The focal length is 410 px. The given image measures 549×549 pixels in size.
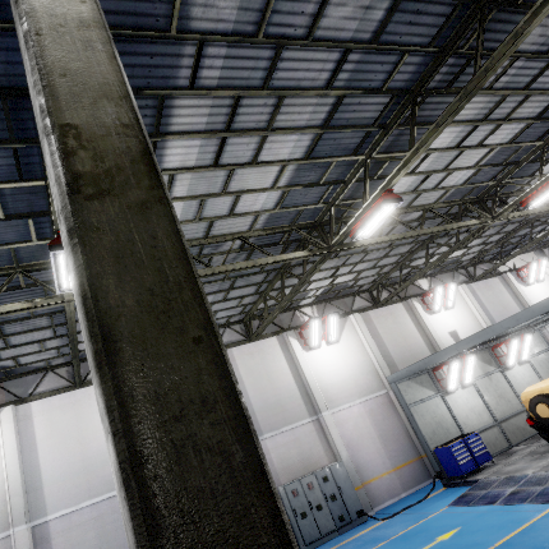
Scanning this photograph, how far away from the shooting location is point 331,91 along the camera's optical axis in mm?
8227

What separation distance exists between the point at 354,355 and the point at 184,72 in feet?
54.2

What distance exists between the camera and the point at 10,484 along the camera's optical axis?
12453 mm

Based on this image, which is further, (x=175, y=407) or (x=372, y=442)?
(x=372, y=442)

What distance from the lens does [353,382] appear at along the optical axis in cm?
1960

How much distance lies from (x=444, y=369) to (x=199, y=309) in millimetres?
20032

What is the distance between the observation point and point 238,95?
7277 millimetres

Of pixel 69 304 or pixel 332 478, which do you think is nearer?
pixel 69 304

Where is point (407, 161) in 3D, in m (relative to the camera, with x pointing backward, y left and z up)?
(-9.80, -2.97, 2.58)

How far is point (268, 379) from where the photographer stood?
59.3 ft

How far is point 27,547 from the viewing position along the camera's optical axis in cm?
1188

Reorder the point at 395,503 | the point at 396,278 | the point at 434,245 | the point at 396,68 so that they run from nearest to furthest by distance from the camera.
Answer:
the point at 396,68 < the point at 395,503 < the point at 434,245 < the point at 396,278

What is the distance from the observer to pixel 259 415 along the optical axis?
17.1m

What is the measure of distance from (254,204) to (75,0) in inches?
345

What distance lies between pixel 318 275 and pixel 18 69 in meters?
13.9

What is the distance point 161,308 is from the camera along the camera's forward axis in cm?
139

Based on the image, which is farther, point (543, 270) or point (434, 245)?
point (543, 270)

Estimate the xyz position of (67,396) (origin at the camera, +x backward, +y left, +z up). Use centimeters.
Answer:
(-1459, 789, -463)

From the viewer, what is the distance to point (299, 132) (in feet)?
29.2

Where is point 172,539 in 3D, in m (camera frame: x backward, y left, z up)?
(-1.07, 0.28, -0.72)

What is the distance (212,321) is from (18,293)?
415 inches

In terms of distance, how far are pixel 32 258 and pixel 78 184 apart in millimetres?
8819

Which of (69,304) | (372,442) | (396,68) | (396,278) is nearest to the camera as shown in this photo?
(396,68)
